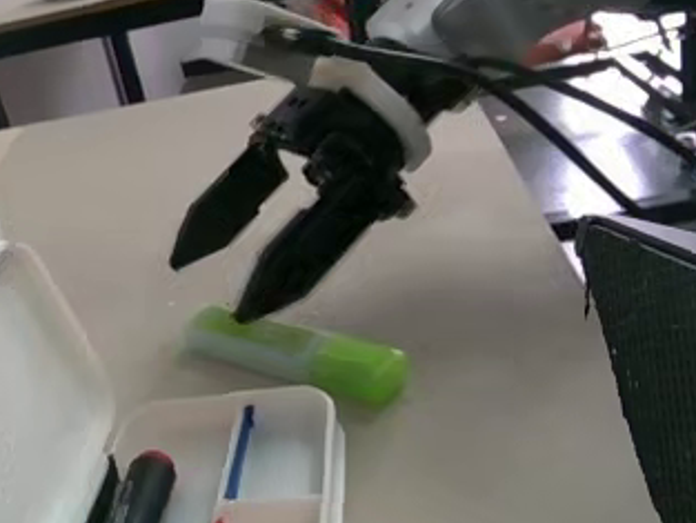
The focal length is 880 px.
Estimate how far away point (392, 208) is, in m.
0.354
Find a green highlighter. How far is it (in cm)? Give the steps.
Pixel: (354, 370)
Edge pixels: (291, 381), (304, 327)
Apparent size = √((304 - 291)² + (381 - 327)²) = 56 px
True size ≈ 2.2 cm
Distance = focal length · true size / apparent size = 880 · 2.2 / 56 = 34.6 cm
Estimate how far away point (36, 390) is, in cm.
29.1
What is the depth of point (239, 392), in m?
0.334
